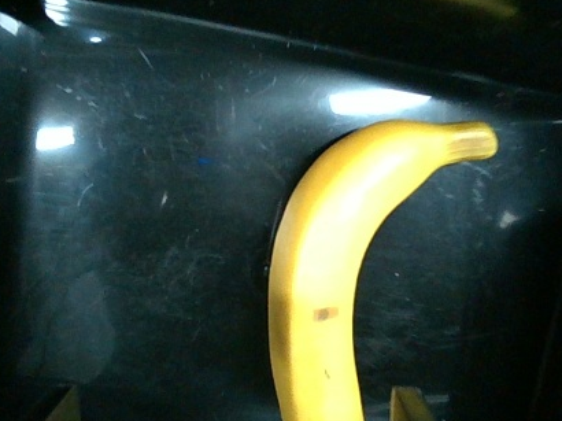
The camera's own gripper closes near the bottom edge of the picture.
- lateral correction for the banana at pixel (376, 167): Right
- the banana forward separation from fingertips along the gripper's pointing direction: 0.063m
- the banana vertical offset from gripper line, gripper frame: 0.077m up
